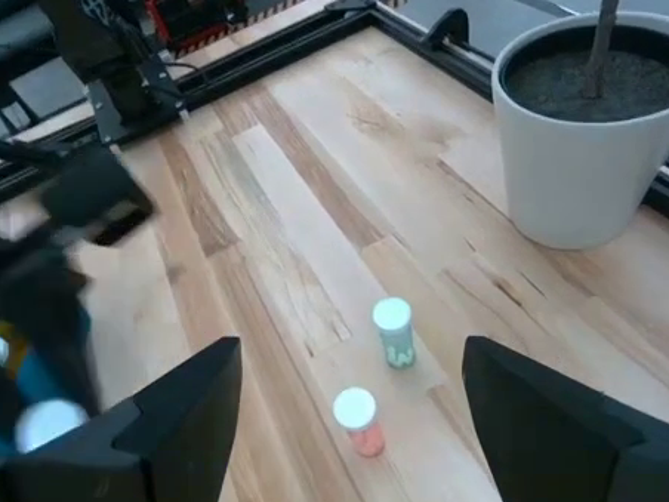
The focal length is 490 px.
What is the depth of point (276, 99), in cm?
66.3
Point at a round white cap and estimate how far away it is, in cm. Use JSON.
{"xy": [54, 416], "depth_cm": 21.2}
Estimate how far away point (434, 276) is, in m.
0.418
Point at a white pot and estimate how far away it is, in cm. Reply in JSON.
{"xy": [580, 165], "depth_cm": 31.6}
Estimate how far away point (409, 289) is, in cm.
41.6
